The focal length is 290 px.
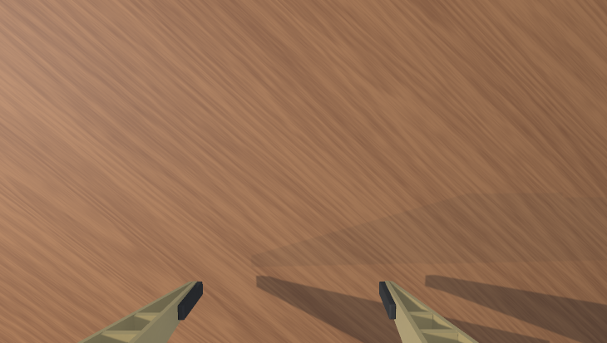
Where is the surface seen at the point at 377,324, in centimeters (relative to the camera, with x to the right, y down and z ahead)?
(3.8, 7.8, 14.7)

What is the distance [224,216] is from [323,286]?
0.196 ft

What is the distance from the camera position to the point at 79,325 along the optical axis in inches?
5.87

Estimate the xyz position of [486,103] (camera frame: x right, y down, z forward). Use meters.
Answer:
(0.087, -0.032, 0.131)

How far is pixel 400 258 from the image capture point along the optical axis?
5.59 inches

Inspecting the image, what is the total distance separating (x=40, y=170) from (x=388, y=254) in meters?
0.167

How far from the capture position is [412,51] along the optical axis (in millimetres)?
128

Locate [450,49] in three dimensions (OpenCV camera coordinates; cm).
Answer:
(6.8, -5.6, 12.8)

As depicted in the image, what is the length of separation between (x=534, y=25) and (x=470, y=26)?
0.099 feet

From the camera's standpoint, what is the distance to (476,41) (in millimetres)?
127

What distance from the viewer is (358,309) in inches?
5.75

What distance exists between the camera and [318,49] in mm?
129

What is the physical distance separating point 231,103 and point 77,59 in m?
0.069

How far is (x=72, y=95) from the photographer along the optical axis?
134mm

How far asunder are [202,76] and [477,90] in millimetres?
127

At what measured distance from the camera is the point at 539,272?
14.2cm

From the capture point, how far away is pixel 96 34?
0.130 meters

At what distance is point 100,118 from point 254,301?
112 millimetres
